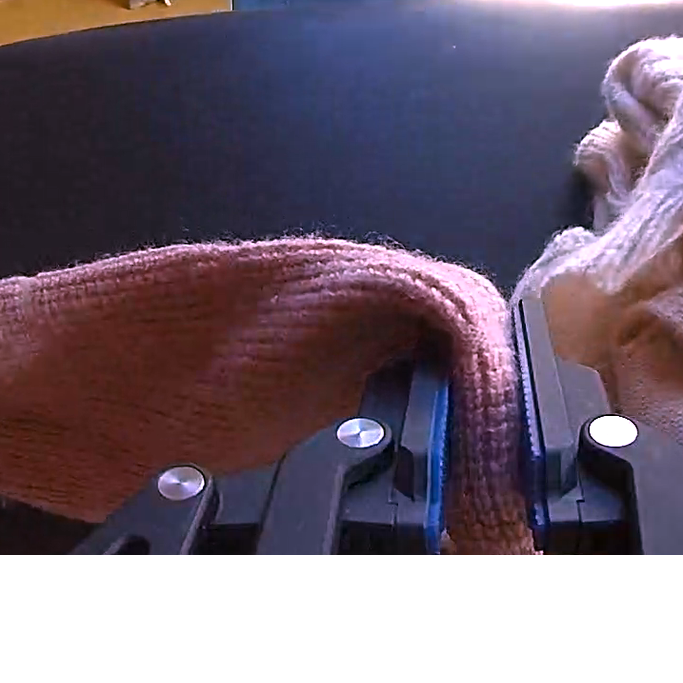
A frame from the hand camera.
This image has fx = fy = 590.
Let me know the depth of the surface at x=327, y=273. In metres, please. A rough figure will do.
Estimated at 0.11 m.

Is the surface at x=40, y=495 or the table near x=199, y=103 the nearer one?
the surface at x=40, y=495

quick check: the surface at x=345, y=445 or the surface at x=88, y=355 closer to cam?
Going with the surface at x=345, y=445.

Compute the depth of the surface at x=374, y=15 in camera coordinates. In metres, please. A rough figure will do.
Estimated at 0.34 m.

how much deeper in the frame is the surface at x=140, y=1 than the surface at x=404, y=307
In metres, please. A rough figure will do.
Estimated 0.53 m.

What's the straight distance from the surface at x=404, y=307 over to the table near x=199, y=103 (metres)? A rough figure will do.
Estimated: 0.25 m.

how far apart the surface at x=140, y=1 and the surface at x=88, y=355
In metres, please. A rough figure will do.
About 0.63 m, straight-line.

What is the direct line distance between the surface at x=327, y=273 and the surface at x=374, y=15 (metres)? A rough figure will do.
The distance is about 0.28 m.

